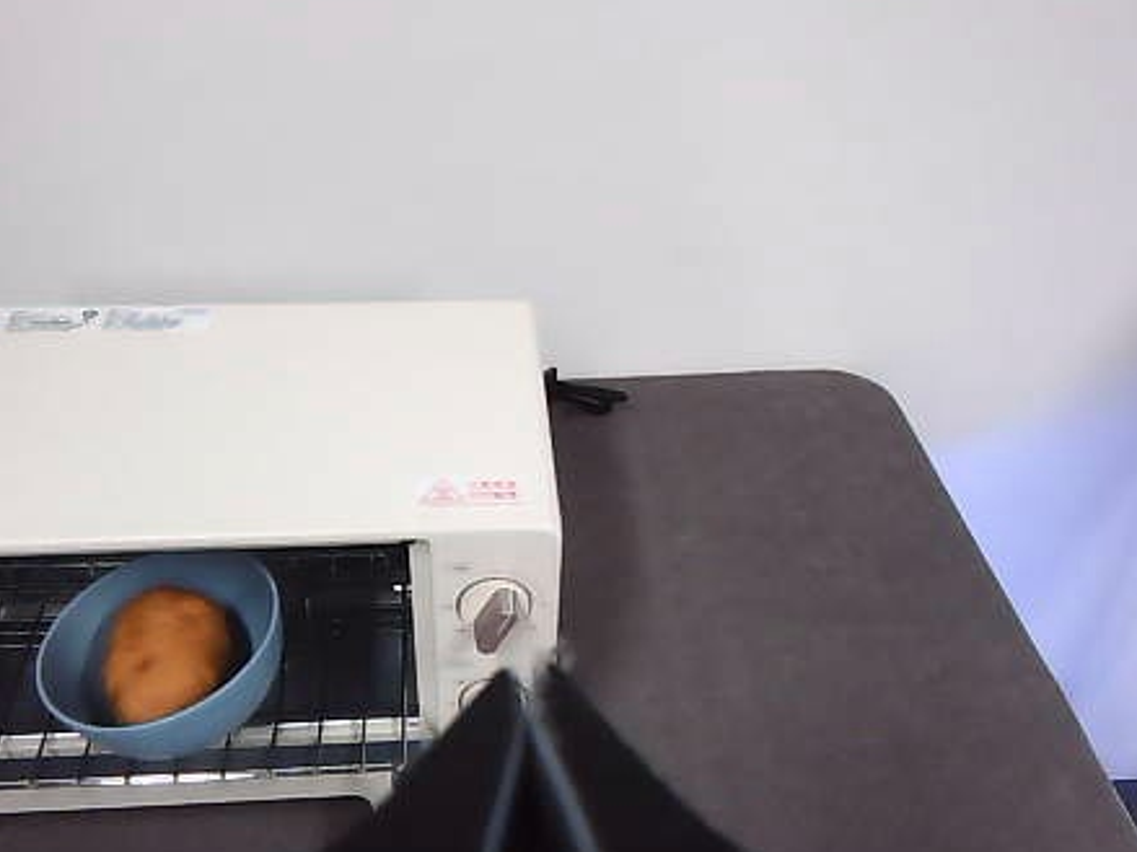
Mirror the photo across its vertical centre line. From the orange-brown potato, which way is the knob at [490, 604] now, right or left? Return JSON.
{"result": "left"}
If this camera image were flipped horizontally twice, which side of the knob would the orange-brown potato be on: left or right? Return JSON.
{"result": "left"}
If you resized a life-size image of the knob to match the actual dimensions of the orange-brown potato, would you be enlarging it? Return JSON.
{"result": "yes"}
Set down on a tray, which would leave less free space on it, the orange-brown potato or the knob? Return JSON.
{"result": "the orange-brown potato"}
